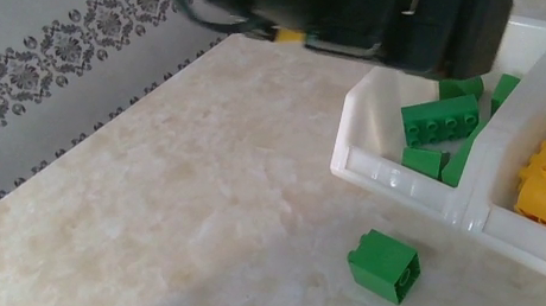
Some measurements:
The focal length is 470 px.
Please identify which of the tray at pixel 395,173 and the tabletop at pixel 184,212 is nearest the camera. The nearer to the camera, of the tray at pixel 395,173 and the tabletop at pixel 184,212, is the tray.
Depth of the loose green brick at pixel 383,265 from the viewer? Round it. The camera sees the loose green brick at pixel 383,265 at a depth of 32 cm.
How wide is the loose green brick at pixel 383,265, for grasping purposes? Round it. To fit around the loose green brick at pixel 383,265, the fingers should spread 5 cm.
